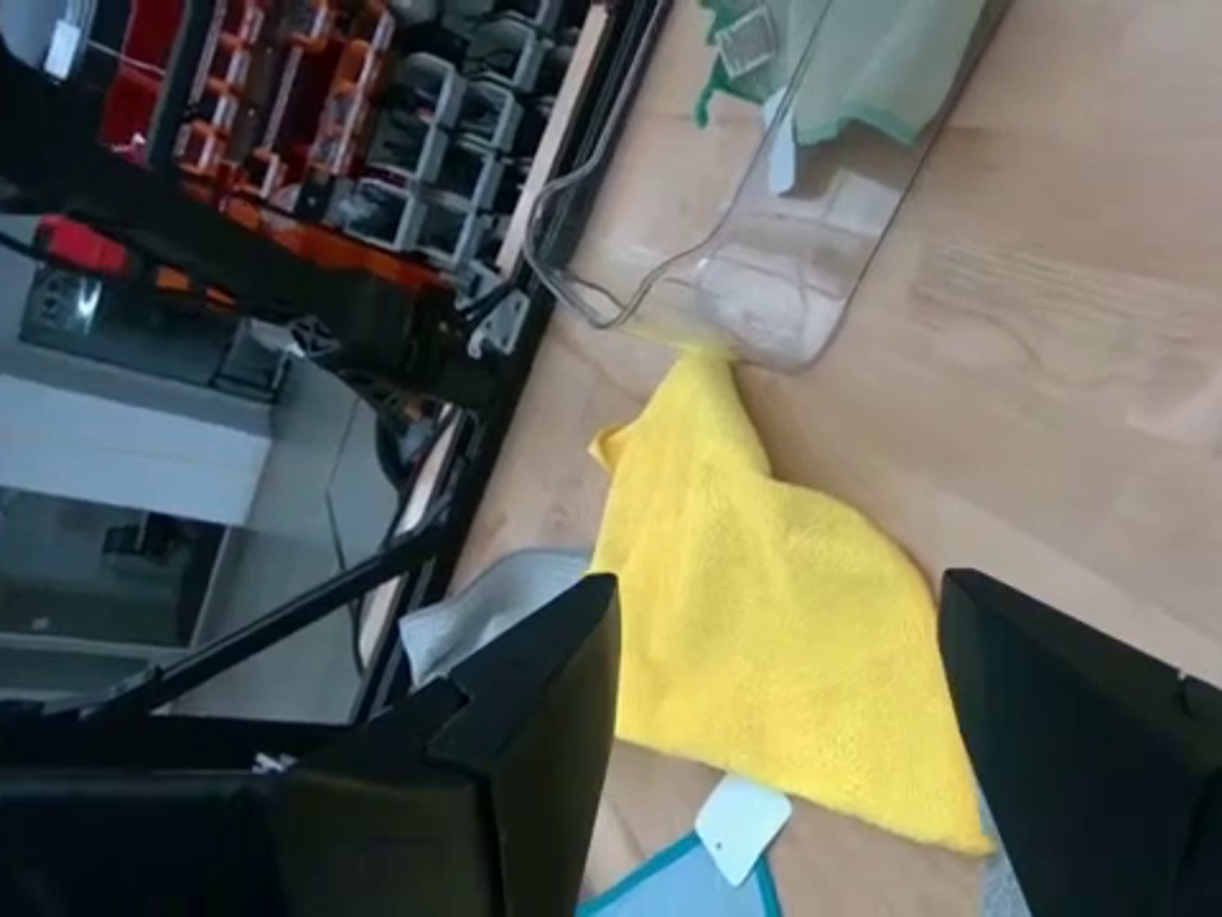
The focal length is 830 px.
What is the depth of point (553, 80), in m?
2.17
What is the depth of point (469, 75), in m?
2.10
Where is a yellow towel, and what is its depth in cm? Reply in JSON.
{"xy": [770, 612], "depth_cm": 35.8}
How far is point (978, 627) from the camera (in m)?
0.09
